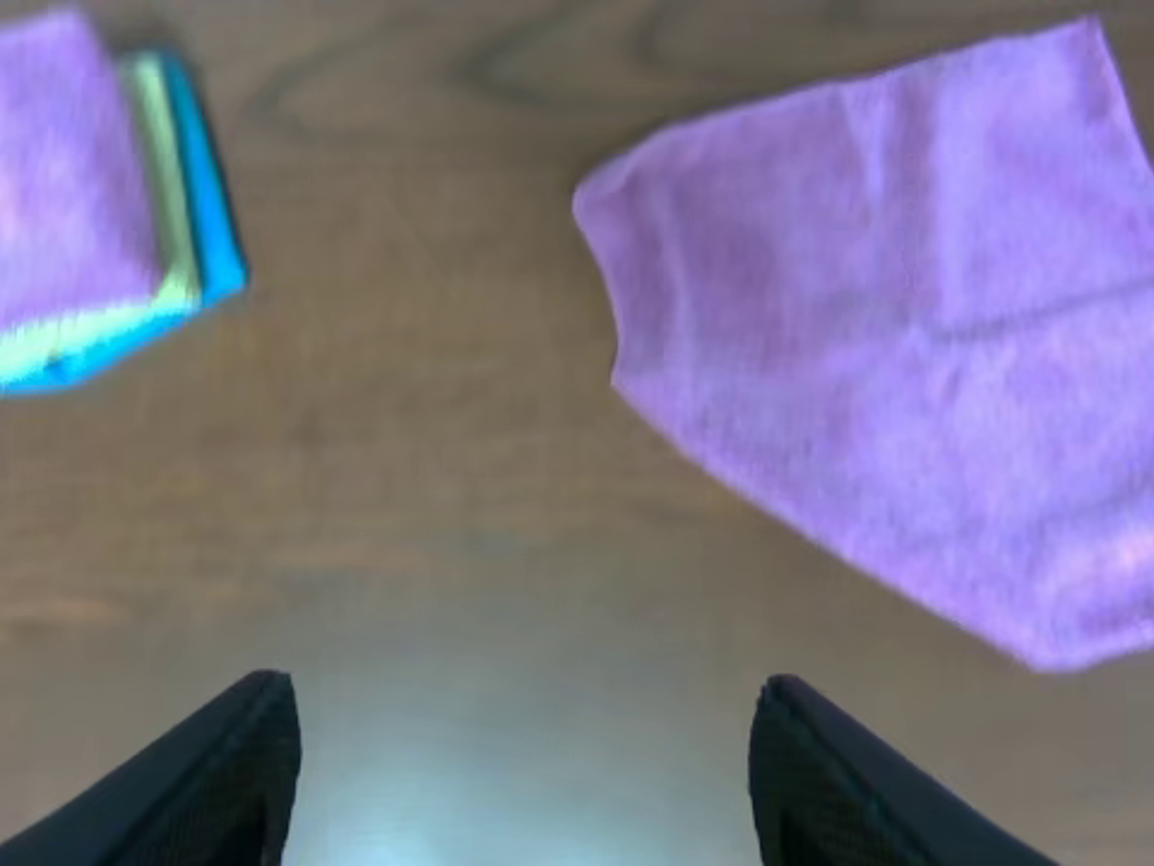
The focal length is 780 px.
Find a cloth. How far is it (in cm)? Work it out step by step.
Location: (924, 347)
Edges: (851, 83), (1013, 652)
Apparent size = sqrt((1013 - 851)**2 + (652 - 83)**2) = 592 px
Physical size ~ 28.6 cm
Distance from the camera = focal length * physical size / apparent size = 780 * 28.6 / 592 = 37.7 cm
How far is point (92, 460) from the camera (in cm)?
38.7
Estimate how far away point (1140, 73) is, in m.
0.395
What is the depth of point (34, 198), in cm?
33.2
